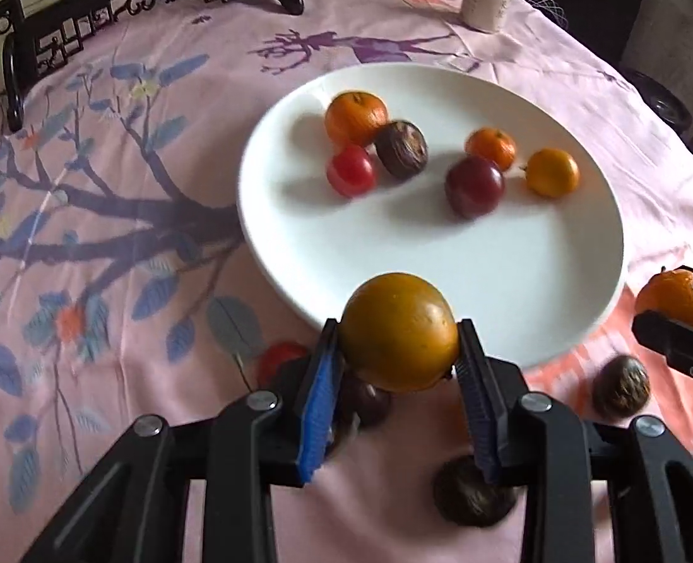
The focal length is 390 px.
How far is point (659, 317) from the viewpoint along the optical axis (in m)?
0.123

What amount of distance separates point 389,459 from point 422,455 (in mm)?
16

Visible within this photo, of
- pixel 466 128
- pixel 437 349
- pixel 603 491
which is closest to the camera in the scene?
pixel 437 349

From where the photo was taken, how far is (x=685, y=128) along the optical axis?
883 millimetres

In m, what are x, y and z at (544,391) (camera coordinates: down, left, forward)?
(0.065, -0.108, 0.193)

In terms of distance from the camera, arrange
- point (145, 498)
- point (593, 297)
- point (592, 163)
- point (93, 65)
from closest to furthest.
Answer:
point (145, 498)
point (593, 297)
point (592, 163)
point (93, 65)

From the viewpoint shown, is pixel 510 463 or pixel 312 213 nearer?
pixel 510 463

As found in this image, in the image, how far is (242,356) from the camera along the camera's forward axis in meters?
0.196

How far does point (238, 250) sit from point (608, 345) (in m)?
0.238

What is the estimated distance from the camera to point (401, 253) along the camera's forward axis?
0.738 feet

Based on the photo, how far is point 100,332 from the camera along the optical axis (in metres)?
0.193

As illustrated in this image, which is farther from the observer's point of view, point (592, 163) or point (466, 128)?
point (466, 128)

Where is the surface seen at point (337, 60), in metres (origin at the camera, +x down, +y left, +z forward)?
(-0.209, 0.013, 0.330)

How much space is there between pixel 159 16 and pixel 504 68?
0.453 metres

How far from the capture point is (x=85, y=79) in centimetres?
31.3

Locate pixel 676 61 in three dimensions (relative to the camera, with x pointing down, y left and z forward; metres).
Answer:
(-0.814, -1.258, 0.901)

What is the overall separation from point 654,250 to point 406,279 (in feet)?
0.862

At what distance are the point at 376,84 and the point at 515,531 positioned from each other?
1.035 ft

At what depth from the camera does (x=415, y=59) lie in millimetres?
343

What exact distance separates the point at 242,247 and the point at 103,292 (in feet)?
0.314

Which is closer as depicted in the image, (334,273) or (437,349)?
(437,349)

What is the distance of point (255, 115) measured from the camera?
28.1 cm

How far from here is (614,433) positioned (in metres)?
0.066
